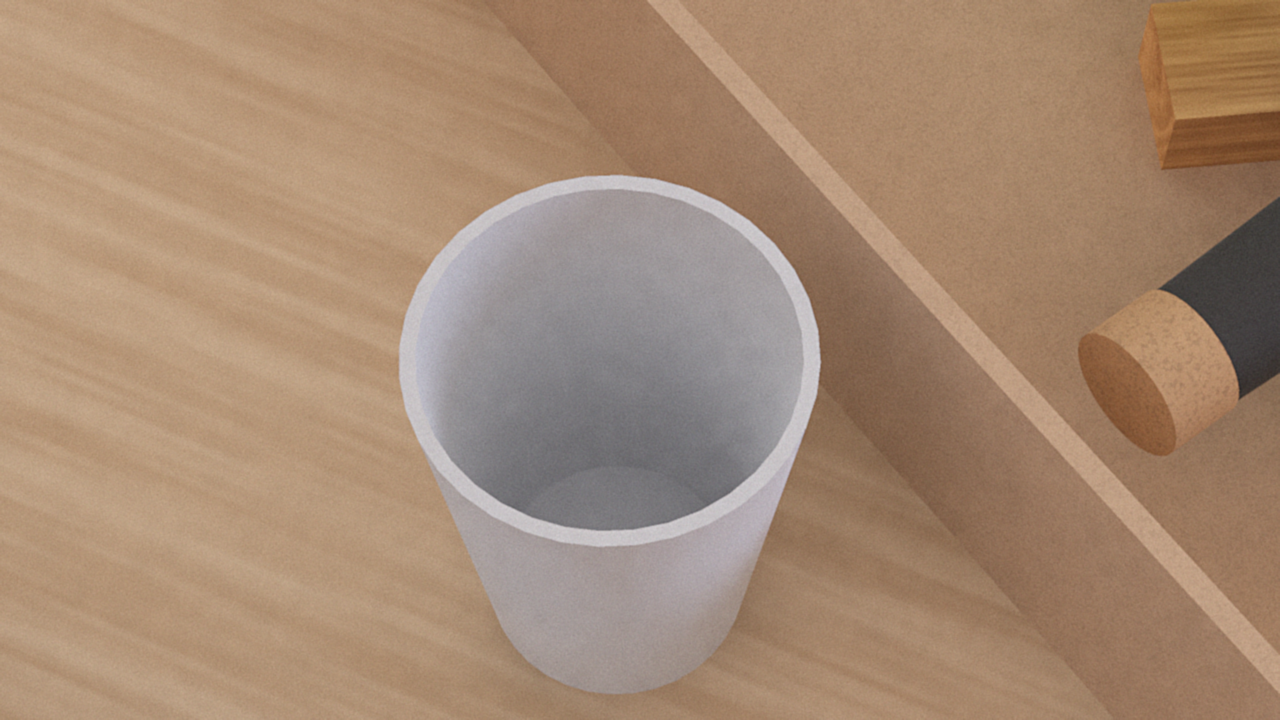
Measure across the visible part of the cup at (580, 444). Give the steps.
Real size ≈ 7.5 cm
Endpoints: (447, 504), (817, 338)
Size in the image = sqrt((817 - 447)^2 + (504 - 338)^2) = 406 px
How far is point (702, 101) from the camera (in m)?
0.62
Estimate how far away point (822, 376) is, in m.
0.65
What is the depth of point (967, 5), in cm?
69.7
